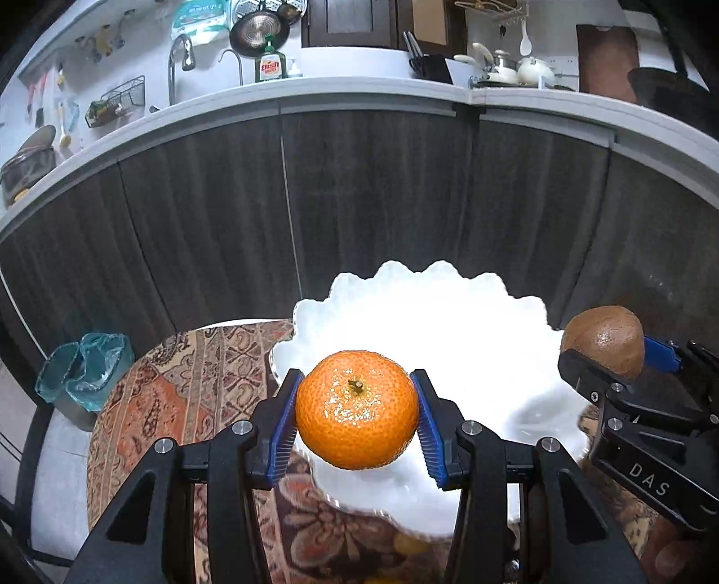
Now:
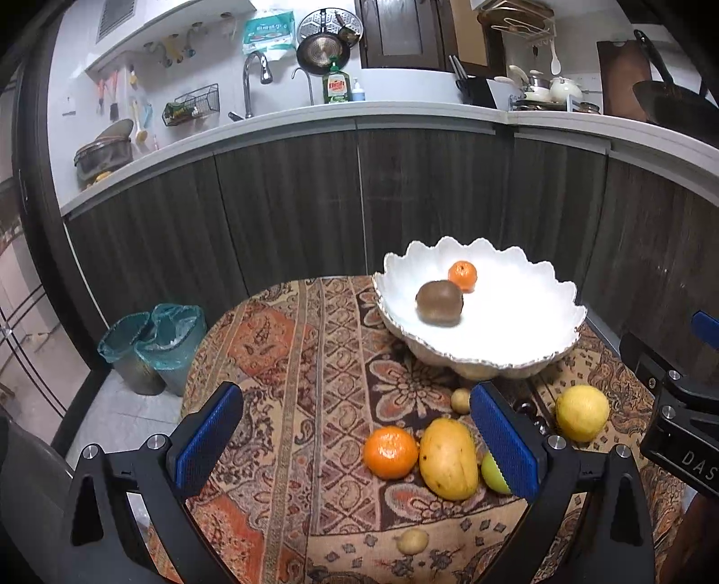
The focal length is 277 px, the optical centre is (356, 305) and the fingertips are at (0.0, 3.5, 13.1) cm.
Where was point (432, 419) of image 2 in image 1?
[369, 567]
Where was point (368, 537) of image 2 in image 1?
out of view
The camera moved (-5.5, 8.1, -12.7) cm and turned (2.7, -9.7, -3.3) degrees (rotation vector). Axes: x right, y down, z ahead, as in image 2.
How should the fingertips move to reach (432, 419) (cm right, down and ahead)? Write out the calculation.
Match in image 1: (369, 567)
Lens distortion: too large to triangulate
Depth by eye ≈ 24.9 cm
Right of the camera ≈ 7.5 cm
Down from the camera ≈ 11.2 cm
From the fingertips = (right, down, depth) − fingertips = (7.5, 11.2, 24.9) − (0.0, 3.5, 13.1) = (7.5, 7.7, 11.8) cm
Would closing now pinch that exact spot? no
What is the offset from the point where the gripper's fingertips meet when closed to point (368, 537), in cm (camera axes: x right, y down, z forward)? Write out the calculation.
Match in image 1: out of view, so can't triangulate
Depth by eye ≈ 15.7 cm
Right of the camera ≈ 0.9 cm
Down from the camera ≈ 17.9 cm
From the fingertips = (right, down, depth) − fingertips = (0.9, 17.9, 15.7) − (0.0, 3.5, 13.1) = (0.9, 14.4, 2.6) cm
Would closing now pinch that exact spot? no
